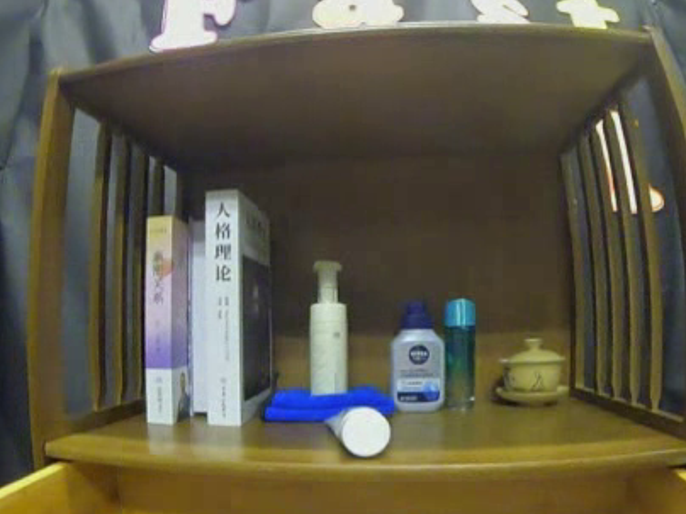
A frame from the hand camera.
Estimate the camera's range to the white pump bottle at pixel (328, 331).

The depth is 61.9 centimeters.

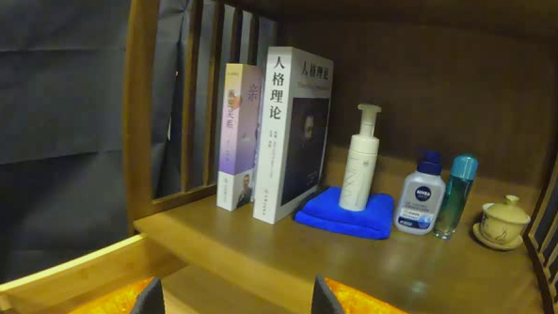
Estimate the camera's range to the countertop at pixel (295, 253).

The depth is 34.7 centimeters.

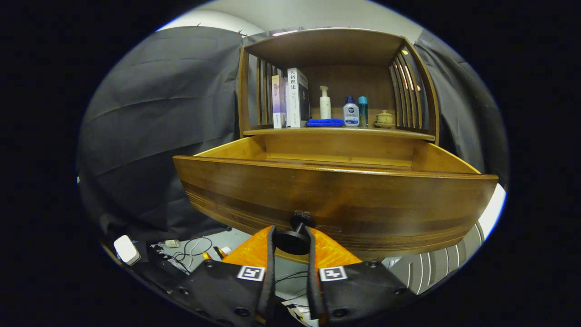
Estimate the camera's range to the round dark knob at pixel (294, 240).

The depth is 12.3 centimeters.

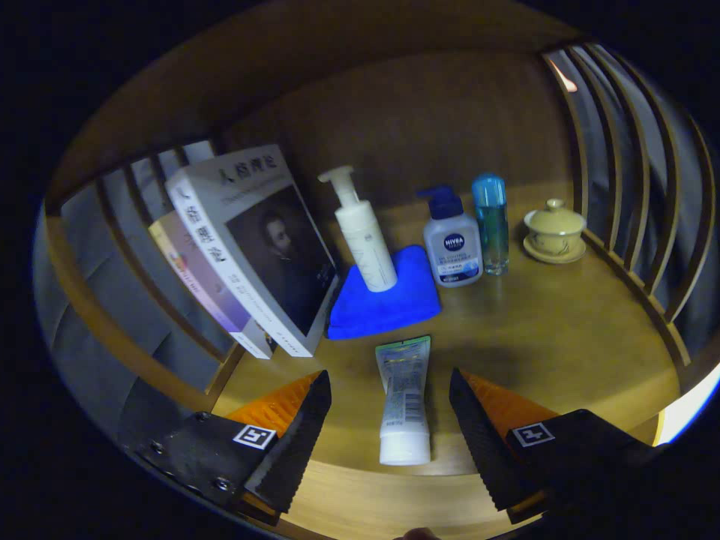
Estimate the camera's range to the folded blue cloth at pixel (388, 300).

The depth is 27.7 centimeters.

